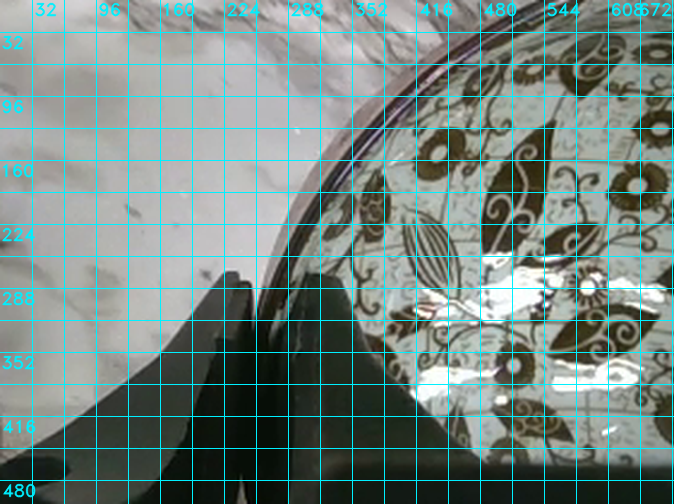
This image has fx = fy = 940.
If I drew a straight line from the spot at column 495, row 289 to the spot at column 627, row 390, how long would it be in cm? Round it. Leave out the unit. 3
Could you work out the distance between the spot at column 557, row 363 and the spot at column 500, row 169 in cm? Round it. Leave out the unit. 4
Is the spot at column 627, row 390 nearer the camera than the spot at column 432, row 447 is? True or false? false
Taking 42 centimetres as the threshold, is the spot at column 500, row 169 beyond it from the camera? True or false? false
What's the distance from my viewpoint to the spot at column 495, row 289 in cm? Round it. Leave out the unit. 18
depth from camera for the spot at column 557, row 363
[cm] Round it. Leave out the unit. 19
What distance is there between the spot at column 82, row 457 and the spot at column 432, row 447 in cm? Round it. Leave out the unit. 3
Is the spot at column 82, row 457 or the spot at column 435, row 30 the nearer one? spot at column 82, row 457
